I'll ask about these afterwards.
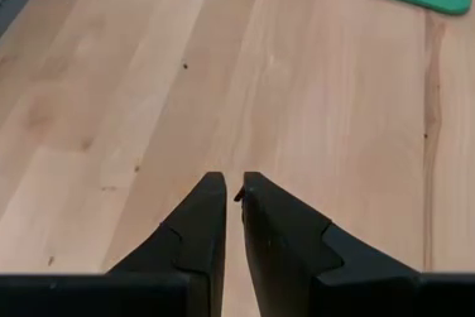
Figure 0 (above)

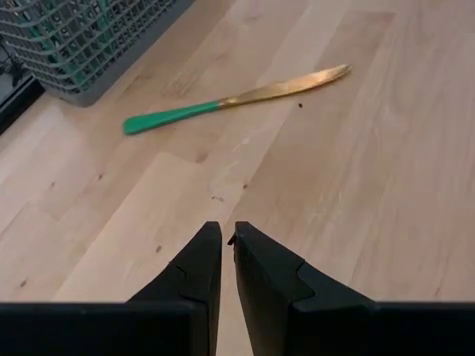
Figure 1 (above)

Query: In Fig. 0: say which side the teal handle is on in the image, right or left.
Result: Right
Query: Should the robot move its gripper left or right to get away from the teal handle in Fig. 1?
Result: Right
